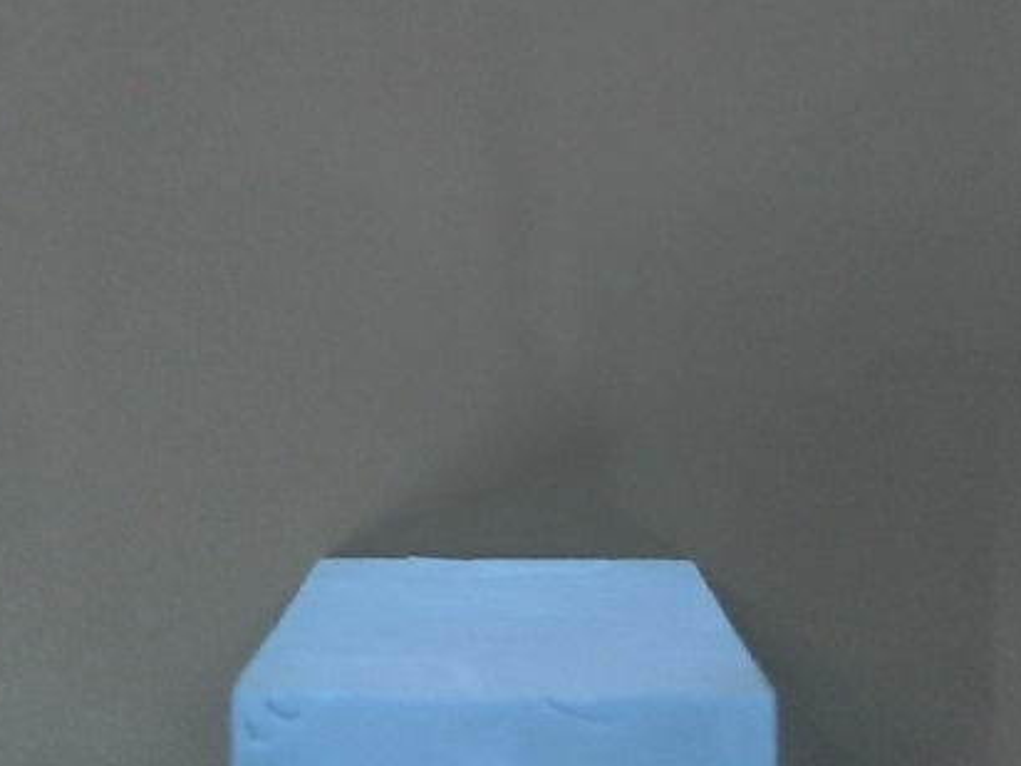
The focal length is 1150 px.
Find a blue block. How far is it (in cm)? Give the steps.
Location: (452, 722)
Opposite edges: (231, 721), (774, 721)
Size in the image = 774 - 231 = 543 px
True size ≈ 5.9 cm
Depth = focal length * true size / size in the image = 1150 * 5.9 / 543 = 12.5 cm
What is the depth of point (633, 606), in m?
0.161
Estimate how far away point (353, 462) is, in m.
0.192
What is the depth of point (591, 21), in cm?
18.8
